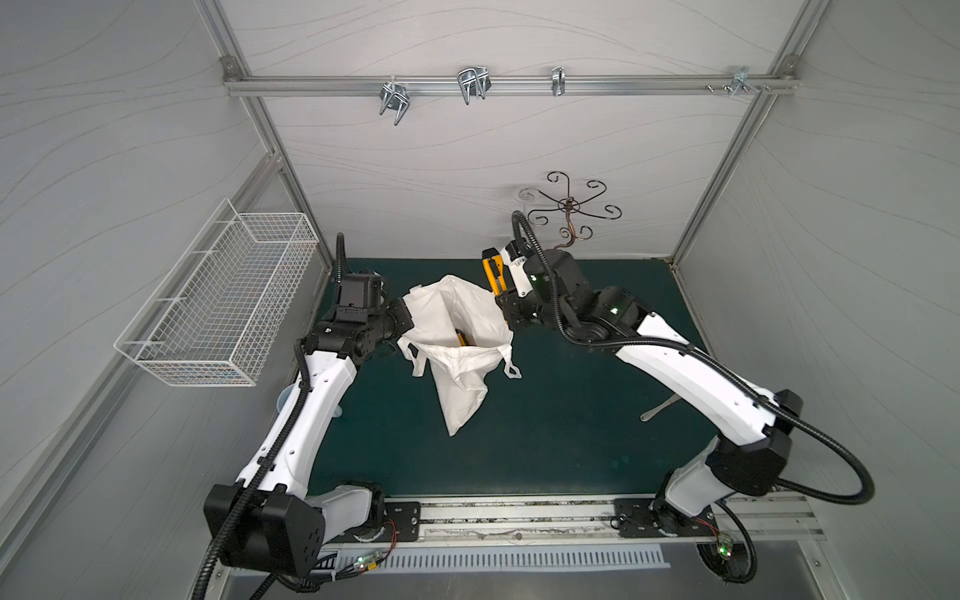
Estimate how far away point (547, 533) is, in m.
0.741
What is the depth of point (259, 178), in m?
0.864
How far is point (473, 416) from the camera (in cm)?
84.5
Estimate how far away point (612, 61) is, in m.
0.797
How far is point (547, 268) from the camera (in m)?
0.479
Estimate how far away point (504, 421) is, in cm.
89.4
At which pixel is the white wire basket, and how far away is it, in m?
(216, 319), 0.696 m
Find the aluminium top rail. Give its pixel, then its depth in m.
(233, 86), 0.790 m
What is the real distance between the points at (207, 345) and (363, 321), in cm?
31.9
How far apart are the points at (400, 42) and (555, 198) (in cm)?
49.2
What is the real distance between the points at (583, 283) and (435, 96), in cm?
63.4
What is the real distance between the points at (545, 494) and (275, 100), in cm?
110.1
